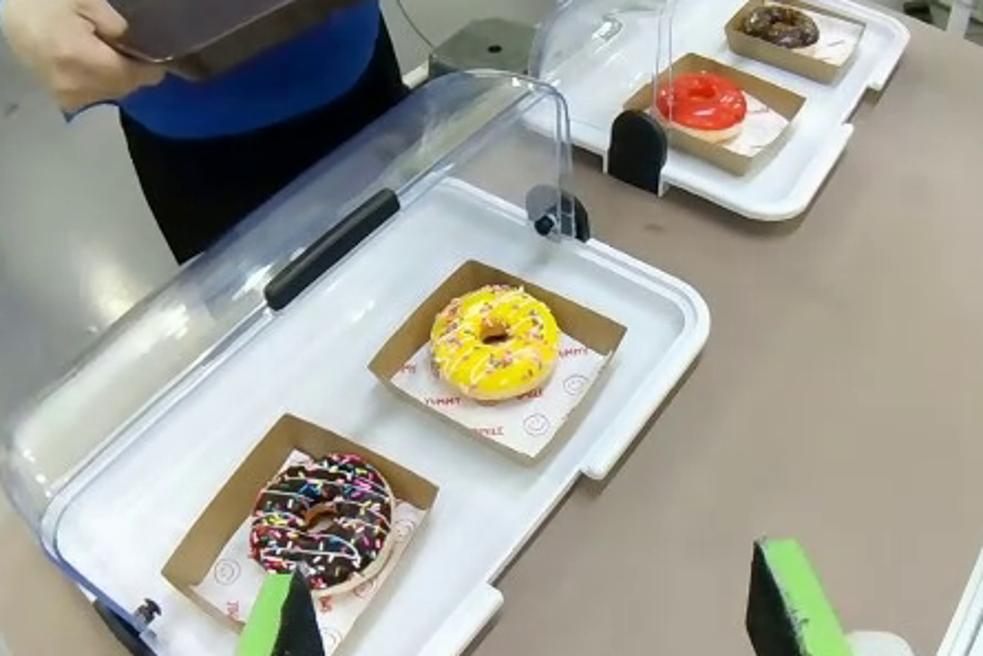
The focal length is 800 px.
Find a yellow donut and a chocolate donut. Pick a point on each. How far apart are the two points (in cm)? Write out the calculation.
Yellow donut: at (495, 339), depth: about 58.4 cm
Chocolate donut: at (319, 526), depth: about 47.3 cm
Gap across the image: about 15.7 cm
Depth gap = 58.4 - 47.3 = 11.1 cm
Distance = sqrt(gap across the image^2 + depth gap^2) = sqrt(15.7^2 + 11.1^2) = 19.2 cm
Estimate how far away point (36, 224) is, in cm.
204.3
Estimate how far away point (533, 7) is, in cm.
250.6
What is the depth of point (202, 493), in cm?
53.0
